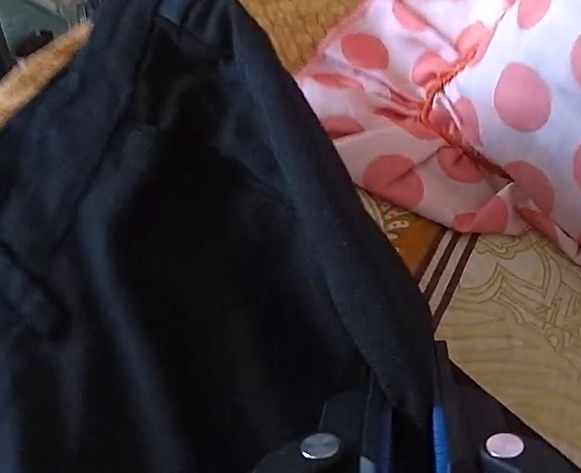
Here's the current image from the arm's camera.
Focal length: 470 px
<question>Report the depth value at pixel 94,407. Report lengths in meters.</question>
<answer>It's roughly 0.122 metres from the lens.</answer>
<question>Report the depth value at pixel 96,469. Report lengths in meters.</question>
<answer>It's roughly 0.114 metres from the lens.</answer>
<question>Report the depth value at pixel 433,295. Report lengths in meters.</question>
<answer>It's roughly 0.163 metres from the lens.</answer>
<question>Report the depth value at pixel 30,174. Report lengths in meters.</question>
<answer>It's roughly 0.161 metres from the lens.</answer>
<question>Report the depth value at pixel 54,255. Report lengths in meters.</question>
<answer>It's roughly 0.144 metres from the lens.</answer>
<question>Report the depth value at pixel 290,284. Report lengths in meters.</question>
<answer>It's roughly 0.149 metres from the lens.</answer>
<question>Along the viewing direction, how far away is pixel 193,199 (meters)?</question>
<answer>That's 0.158 metres.</answer>
<question>Pixel 54,255 to pixel 96,469, how far (meters)?</question>
<answer>0.069 metres or so.</answer>
